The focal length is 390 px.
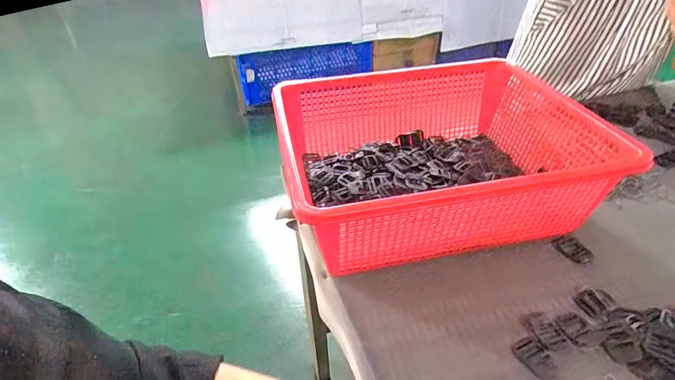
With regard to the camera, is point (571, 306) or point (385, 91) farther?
point (385, 91)

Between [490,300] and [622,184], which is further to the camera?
[622,184]

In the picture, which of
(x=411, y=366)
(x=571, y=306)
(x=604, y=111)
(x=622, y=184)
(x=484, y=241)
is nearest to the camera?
(x=411, y=366)

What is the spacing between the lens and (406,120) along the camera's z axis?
2.235 ft

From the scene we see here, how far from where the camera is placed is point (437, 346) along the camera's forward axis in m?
0.390

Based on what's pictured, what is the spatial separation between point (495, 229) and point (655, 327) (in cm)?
17.2

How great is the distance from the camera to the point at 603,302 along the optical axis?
419 millimetres

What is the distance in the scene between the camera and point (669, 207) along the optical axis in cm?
54.8

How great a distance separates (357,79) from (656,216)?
1.505ft

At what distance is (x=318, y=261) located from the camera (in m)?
0.511

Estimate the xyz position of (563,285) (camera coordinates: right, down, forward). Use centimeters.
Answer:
(25.2, 10.6, 43.9)

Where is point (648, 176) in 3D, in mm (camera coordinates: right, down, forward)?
(482, -21, 611)

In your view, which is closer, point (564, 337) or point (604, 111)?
point (564, 337)

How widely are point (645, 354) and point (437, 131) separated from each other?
43.7 cm

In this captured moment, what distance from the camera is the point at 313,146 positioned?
718 millimetres

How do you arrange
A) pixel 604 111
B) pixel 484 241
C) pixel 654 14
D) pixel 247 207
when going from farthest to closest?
1. pixel 247 207
2. pixel 604 111
3. pixel 654 14
4. pixel 484 241

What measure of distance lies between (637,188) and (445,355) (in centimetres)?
42.4

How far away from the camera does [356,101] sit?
0.643 meters

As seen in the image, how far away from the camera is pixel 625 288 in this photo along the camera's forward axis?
0.437 meters

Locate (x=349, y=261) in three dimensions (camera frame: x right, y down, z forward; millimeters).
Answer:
(13, 79, 437)

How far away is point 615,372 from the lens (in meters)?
0.364

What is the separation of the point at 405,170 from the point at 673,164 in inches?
17.09

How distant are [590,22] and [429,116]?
342 millimetres
